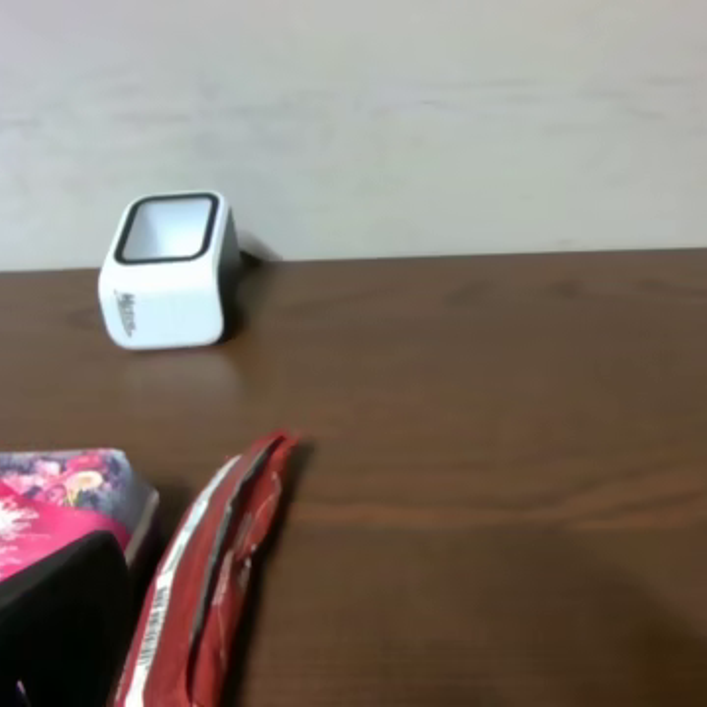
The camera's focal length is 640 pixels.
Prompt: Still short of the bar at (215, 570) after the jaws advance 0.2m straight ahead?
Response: No.

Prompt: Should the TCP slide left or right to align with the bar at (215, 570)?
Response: Left.

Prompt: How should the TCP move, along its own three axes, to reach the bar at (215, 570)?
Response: 0.092m to the left, 0.121m down and 0.130m forward.

